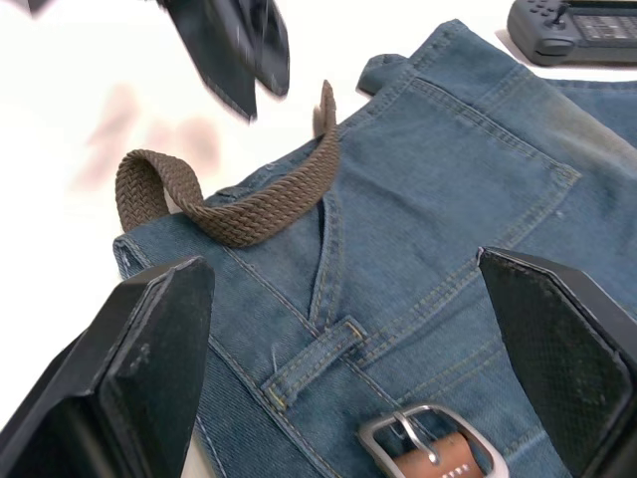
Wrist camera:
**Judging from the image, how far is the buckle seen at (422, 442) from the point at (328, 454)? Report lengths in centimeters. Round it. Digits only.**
4

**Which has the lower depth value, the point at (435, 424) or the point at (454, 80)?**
point at (435, 424)

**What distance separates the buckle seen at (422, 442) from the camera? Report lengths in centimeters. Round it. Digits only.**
15

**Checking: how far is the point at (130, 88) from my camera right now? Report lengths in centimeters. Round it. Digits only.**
31

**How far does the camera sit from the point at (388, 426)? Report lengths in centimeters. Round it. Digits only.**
15

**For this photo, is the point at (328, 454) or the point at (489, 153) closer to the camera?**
point at (328, 454)

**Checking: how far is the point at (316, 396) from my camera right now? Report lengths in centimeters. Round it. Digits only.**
16

